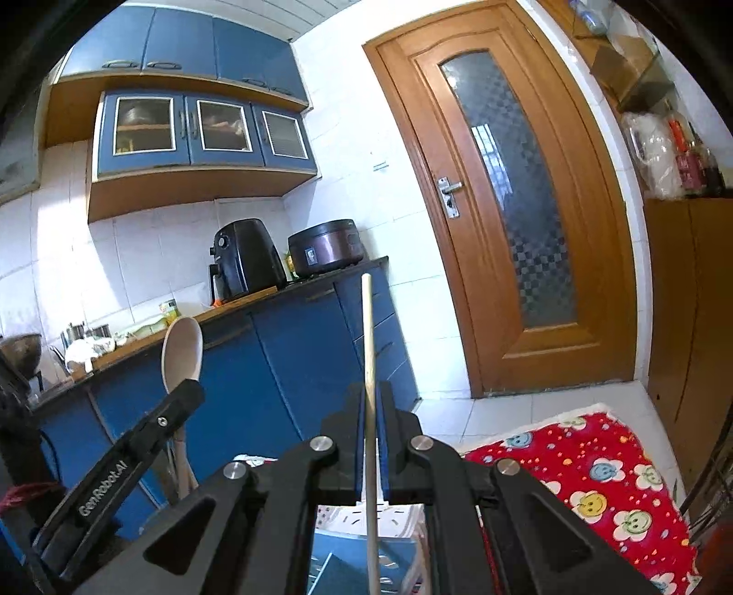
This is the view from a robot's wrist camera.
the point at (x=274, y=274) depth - 38.5 inches
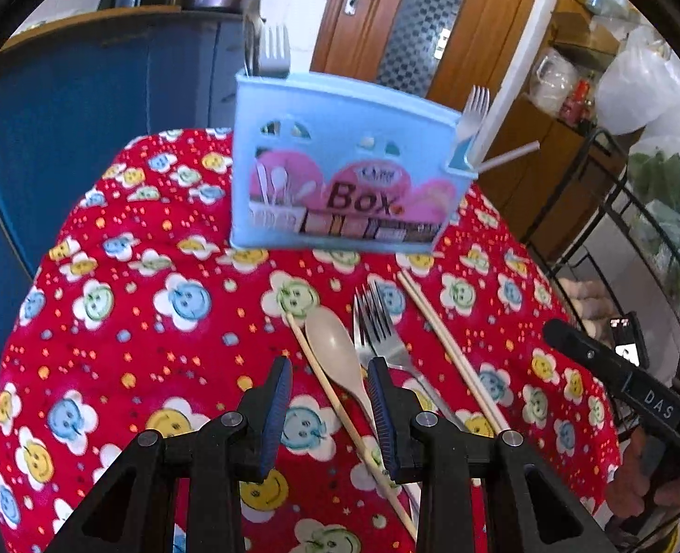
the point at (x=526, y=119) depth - 34.1 inches
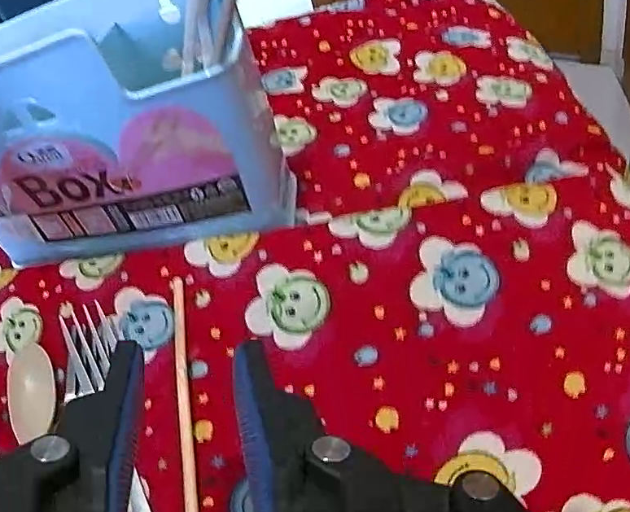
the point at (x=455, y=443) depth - 6.7 inches
